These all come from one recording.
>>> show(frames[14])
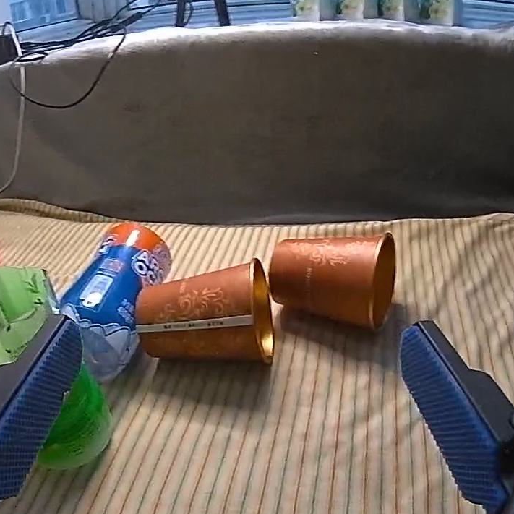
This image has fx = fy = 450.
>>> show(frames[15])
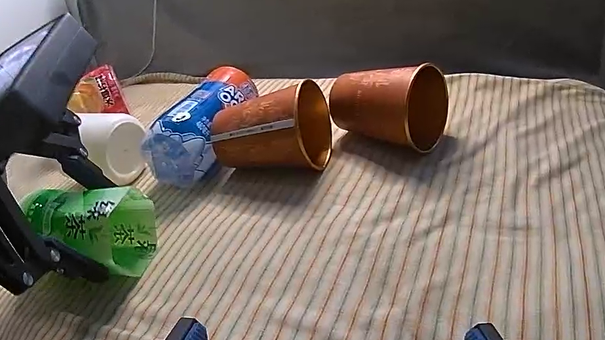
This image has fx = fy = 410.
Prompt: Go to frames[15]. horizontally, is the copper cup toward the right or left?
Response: right

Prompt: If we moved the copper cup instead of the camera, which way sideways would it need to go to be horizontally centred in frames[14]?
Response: left

